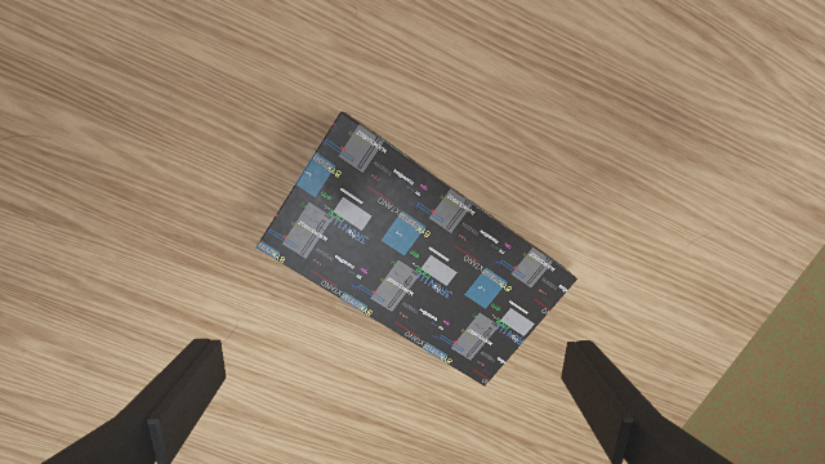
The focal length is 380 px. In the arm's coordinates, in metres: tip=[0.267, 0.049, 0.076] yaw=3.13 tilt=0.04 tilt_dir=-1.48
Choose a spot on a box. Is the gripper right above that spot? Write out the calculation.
Box: pixel (413, 251)
Where the gripper would land: (399, 238)
Gap right in the image ≈ 0.007 m
Gap up in the image ≈ -0.008 m
Image right, in the arm's axes = (cos(yaw), sin(yaw)) = (cos(3.13), sin(3.13)) = (-1.000, 0.012)
Image up, in the arm's axes = (-sin(yaw), cos(yaw)) = (-0.012, -1.000)
Move = gap right × image right + gap up × image up = 0.007 × (-1.000, 0.012) + (-0.008) × (-0.012, -1.000) = (-0.007, 0.008) m
Goal = tip + move = (0.267, 0.049) + (-0.007, 0.008) = (0.260, 0.057) m
Length of the move = √((-0.007)² + 0.008²) = 0.011 m
Lined up (within 0.02 m)? 0.011 < 0.02, so yes
